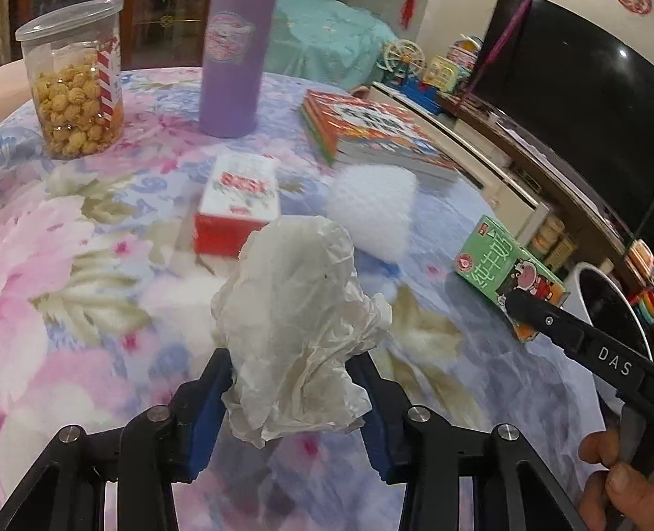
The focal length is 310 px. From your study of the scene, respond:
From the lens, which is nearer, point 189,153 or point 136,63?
point 189,153

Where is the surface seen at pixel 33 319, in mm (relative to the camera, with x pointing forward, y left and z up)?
(111, 155, -28)

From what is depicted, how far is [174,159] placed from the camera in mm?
242

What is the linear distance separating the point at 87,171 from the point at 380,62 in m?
1.842

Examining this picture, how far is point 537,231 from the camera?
1.101m

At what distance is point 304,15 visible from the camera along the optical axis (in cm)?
147.8

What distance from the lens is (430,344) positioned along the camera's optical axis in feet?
0.593

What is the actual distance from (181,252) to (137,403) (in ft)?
0.311

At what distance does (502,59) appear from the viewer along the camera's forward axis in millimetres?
1071

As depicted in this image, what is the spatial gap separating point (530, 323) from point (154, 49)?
281.4cm

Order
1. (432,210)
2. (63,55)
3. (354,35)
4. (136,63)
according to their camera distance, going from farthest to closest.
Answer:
(136,63), (354,35), (432,210), (63,55)

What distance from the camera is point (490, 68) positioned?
113.9 cm

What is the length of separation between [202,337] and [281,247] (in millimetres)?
81

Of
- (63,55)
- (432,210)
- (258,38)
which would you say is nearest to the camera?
(63,55)

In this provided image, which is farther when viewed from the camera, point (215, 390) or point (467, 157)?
point (467, 157)

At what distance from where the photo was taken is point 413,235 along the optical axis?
25.9 centimetres

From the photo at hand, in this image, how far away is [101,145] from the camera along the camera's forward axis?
231mm

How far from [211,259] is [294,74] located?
64.34 inches

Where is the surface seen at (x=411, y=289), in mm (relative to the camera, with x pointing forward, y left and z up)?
(208, -58, -16)

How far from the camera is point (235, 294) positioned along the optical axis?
0.096 m

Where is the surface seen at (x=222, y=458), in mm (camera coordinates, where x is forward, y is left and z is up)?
(108, 41, -81)

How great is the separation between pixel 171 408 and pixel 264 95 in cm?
43.8

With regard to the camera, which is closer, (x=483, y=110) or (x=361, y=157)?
(x=361, y=157)
